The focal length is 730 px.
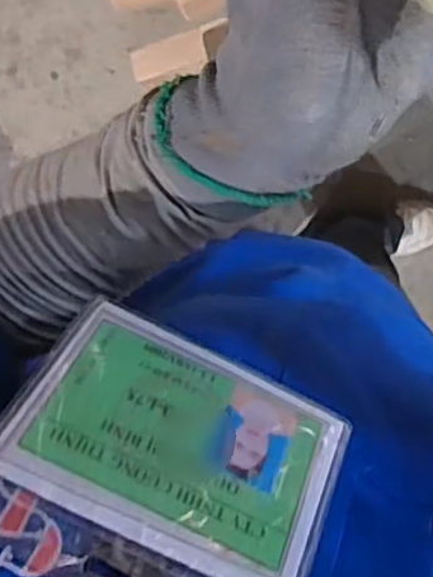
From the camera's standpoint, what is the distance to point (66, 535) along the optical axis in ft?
0.74

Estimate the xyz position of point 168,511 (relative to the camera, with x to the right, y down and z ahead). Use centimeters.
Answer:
(-1.2, 6.1, 23.3)

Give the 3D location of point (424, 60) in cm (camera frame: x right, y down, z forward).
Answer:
(6.9, -7.5, 22.7)

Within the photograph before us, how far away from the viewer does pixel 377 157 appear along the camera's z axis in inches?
52.39

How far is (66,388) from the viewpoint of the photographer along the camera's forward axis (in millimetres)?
248

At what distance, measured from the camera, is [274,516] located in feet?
0.78

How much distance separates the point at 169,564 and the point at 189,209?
0.11 meters

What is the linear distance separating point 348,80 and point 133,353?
116mm

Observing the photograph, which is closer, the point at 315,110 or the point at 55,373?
the point at 315,110

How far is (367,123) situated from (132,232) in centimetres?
9.8

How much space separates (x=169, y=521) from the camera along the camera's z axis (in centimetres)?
23.1

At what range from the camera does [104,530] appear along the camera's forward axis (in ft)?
0.74

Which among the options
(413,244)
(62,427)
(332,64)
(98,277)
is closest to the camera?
(332,64)

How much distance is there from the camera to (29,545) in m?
0.22

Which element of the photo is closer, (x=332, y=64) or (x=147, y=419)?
(x=332, y=64)

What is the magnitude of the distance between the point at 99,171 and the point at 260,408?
0.10 metres

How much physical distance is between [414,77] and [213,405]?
126 mm

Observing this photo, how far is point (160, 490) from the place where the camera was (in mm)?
236

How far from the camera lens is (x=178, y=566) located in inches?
8.84

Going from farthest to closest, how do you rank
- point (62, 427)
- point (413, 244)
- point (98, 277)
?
point (413, 244), point (98, 277), point (62, 427)

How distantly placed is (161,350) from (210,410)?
0.03 m

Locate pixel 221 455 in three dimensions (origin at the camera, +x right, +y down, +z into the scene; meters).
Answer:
(0.003, 0.050, 0.246)
